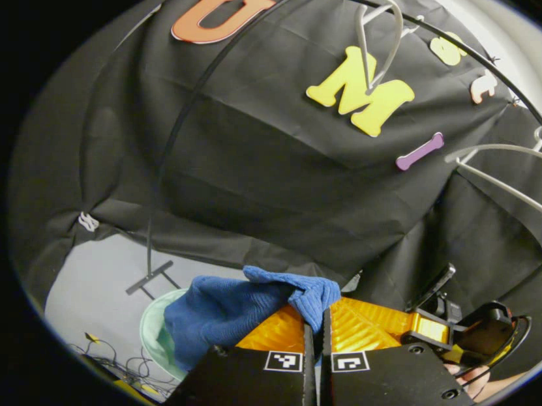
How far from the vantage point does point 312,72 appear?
507 millimetres

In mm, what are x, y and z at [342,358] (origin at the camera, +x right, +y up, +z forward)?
(22, -69, 56)

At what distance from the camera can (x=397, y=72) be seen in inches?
18.92

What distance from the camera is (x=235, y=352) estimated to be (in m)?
0.067

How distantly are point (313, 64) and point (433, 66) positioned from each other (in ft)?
1.559

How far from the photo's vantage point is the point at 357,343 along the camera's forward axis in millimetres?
69

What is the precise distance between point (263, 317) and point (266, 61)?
665 mm

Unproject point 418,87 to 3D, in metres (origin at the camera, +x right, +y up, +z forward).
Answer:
(0.498, 0.499, 0.505)

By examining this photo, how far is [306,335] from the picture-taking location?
8.2 cm

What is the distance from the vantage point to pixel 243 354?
0.065 meters

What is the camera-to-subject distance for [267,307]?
0.387ft

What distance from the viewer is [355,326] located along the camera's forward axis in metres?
0.083

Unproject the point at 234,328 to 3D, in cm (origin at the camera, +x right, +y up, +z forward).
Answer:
(-3.0, -9.4, 11.7)

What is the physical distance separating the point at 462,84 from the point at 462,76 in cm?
4.7

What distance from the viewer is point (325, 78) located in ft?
1.693

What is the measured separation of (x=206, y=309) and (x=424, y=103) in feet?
2.953

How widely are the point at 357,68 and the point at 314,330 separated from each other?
2.345 feet
